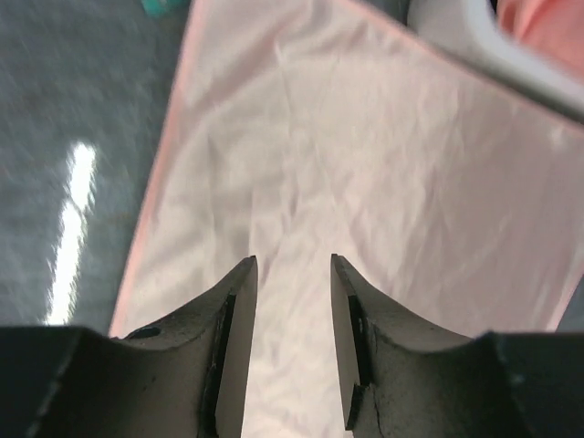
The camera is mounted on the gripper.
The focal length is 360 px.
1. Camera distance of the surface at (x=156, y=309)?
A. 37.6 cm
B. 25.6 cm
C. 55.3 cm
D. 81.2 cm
B.
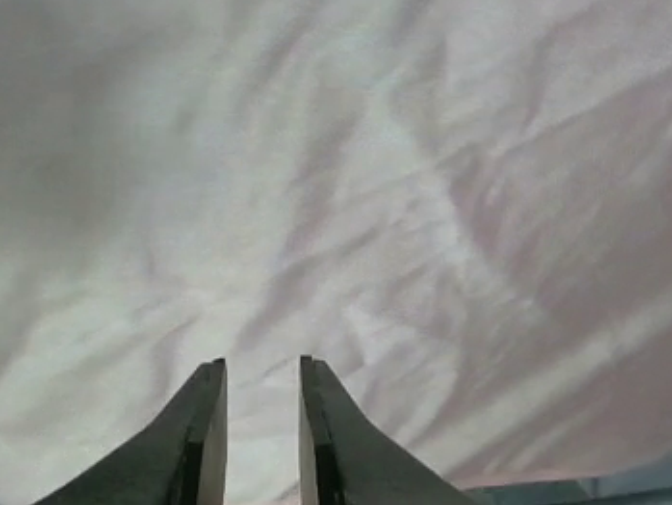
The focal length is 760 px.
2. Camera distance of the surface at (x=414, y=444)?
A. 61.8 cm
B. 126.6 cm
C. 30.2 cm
C.
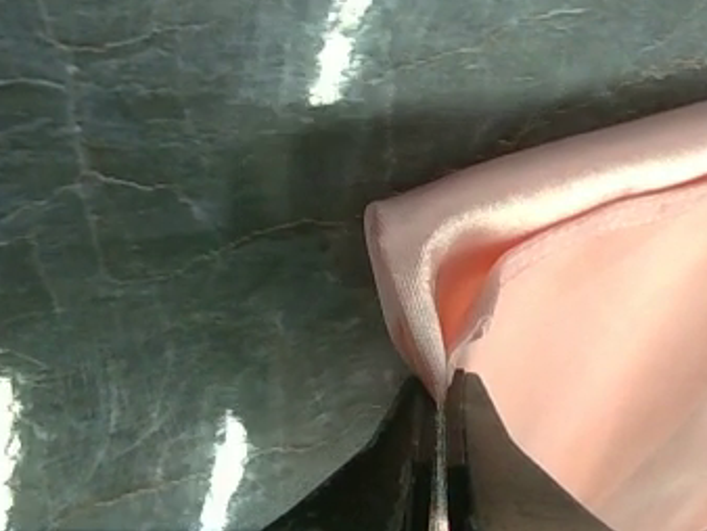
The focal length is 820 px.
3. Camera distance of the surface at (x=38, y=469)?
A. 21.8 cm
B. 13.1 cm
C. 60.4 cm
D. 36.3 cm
B.
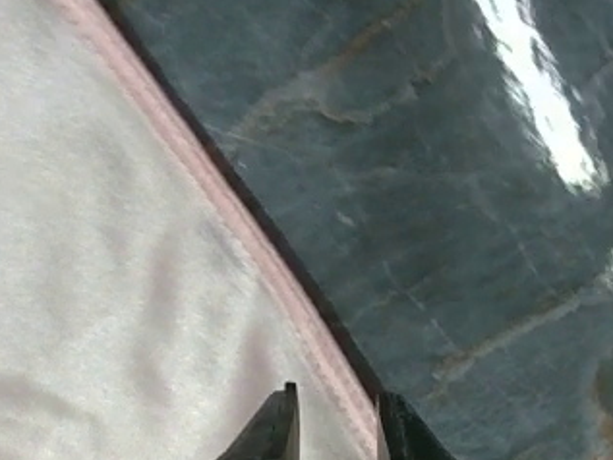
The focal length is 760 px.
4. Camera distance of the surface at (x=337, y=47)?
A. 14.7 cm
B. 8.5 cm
A.
